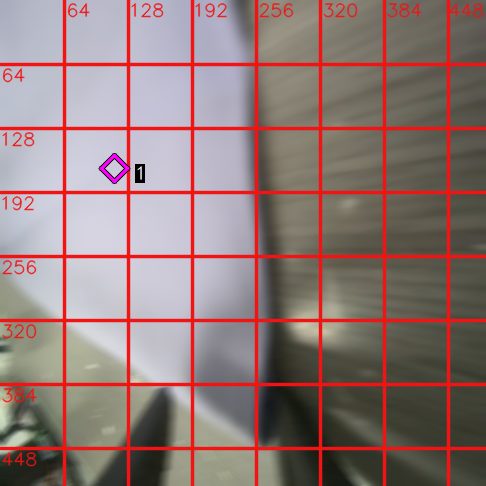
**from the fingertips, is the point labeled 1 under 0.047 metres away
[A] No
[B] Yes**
A

